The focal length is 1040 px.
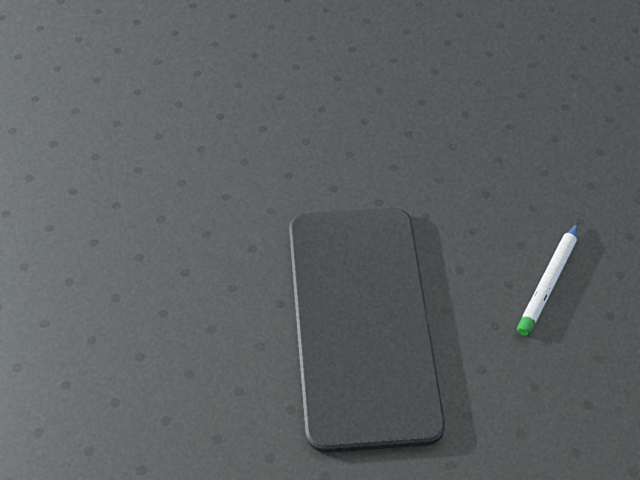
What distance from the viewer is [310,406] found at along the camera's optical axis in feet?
1.883

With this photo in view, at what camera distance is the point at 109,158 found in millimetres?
684

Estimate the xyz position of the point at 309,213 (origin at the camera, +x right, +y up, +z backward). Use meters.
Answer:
(-0.007, 0.017, -0.651)

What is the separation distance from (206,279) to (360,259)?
3.70 inches

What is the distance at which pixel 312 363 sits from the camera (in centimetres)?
59.0

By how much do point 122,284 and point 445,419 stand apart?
20.8 cm

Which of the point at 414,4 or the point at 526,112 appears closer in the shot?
the point at 526,112

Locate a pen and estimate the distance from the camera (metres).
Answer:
(547, 282), 0.623 metres

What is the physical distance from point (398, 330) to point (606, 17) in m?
0.319

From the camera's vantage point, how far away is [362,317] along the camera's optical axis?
1.993 ft

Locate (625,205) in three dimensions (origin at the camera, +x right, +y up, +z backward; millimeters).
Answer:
(196, 22, -668)

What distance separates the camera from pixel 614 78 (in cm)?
73.3

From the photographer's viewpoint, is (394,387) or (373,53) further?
(373,53)

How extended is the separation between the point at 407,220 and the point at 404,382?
113 millimetres

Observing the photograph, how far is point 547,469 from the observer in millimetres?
564

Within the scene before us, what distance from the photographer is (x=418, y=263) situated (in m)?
0.632

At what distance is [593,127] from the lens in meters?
0.706

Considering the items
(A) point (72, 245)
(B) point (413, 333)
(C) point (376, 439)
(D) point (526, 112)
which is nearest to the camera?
(C) point (376, 439)
